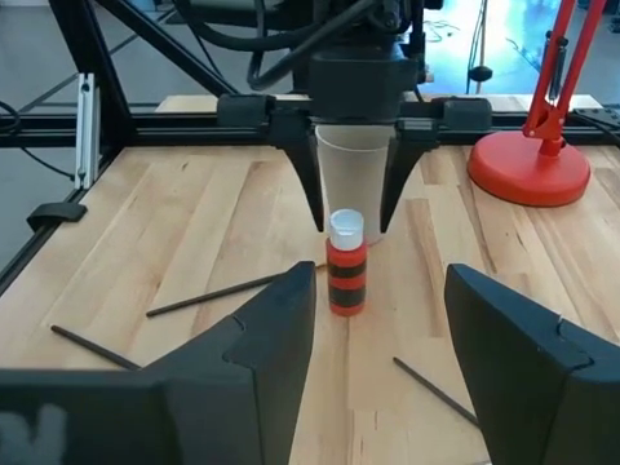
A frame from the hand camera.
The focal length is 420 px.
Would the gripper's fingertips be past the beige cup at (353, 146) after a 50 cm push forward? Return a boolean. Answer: True
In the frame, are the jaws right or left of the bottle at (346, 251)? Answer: Right
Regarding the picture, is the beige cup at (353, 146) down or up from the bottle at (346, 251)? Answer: Up
